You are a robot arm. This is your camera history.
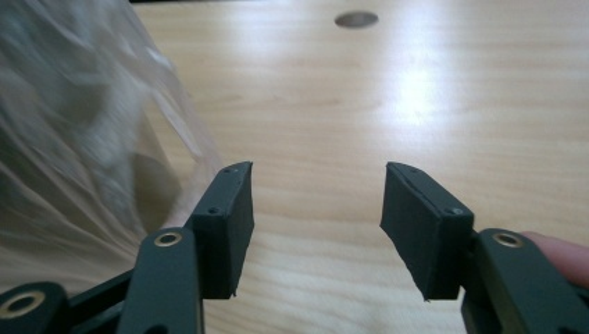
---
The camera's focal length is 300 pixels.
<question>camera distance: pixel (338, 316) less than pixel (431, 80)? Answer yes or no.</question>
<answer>yes</answer>
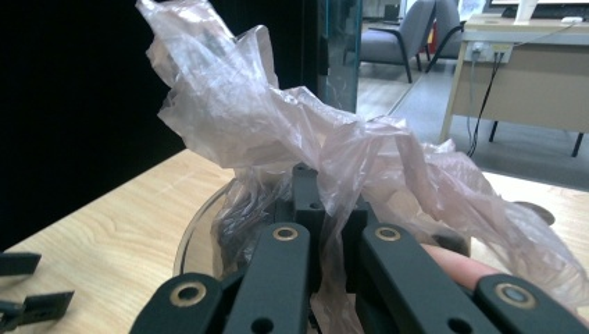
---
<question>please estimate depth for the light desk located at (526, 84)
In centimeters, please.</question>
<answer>128.8cm.</answer>
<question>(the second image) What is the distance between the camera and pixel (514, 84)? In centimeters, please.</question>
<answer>Pixel (514, 84) sits about 130.9cm away.</answer>
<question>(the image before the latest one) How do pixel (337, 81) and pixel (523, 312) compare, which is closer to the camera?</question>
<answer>Pixel (523, 312) is closer to the camera.</answer>
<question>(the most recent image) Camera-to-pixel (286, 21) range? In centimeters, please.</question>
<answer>Roughly 130.8cm from the viewpoint.</answer>
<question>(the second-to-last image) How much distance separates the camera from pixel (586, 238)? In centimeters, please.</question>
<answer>Depth: 14.3cm.</answer>
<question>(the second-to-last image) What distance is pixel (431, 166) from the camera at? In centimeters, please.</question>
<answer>18.5cm, roughly.</answer>
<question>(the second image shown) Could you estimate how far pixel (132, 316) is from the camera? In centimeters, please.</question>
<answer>Pixel (132, 316) sits about 28.4cm away.</answer>
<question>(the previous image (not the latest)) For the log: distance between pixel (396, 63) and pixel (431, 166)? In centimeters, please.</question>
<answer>approx 12.6cm</answer>
